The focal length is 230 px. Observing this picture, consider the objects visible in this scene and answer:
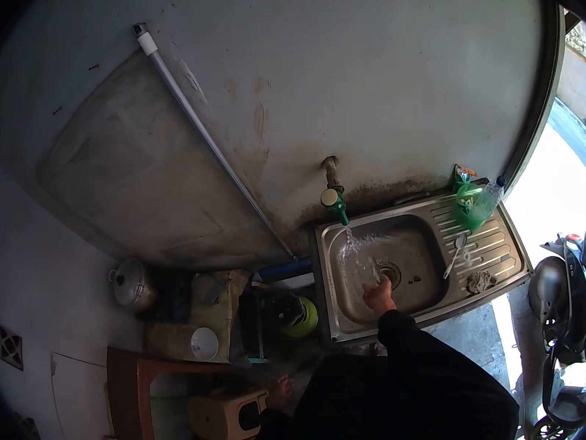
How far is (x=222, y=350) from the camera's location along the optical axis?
89.3 centimetres

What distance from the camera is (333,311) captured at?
0.628 m

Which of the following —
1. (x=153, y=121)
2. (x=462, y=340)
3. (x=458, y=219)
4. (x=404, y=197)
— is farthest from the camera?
(x=462, y=340)

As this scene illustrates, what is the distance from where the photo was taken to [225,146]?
51.0cm

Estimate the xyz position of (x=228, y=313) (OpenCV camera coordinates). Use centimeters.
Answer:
(-31.1, 44.6, 98.9)

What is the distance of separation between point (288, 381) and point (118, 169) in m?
0.842

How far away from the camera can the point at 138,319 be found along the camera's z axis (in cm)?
90.6

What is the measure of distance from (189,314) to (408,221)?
111.4 centimetres

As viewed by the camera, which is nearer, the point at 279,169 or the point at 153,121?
the point at 153,121

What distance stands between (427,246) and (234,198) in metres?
0.686

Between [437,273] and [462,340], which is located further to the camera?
[462,340]

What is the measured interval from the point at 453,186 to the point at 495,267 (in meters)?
0.339

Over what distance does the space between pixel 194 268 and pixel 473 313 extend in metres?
1.651

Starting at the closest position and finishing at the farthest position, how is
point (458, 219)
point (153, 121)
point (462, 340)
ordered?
point (153, 121) < point (458, 219) < point (462, 340)

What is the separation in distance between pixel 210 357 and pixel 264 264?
517 mm

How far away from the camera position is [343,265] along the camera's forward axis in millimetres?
795

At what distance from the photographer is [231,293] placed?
1.040 m

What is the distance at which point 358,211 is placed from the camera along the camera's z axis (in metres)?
0.772

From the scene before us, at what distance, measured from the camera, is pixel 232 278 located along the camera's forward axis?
42.52 inches

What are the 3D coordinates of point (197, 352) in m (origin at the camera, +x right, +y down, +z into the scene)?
(-0.438, 0.597, 0.830)

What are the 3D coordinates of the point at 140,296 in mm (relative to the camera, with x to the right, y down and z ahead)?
(-718, 352, 836)

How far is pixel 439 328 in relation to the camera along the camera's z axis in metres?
1.041
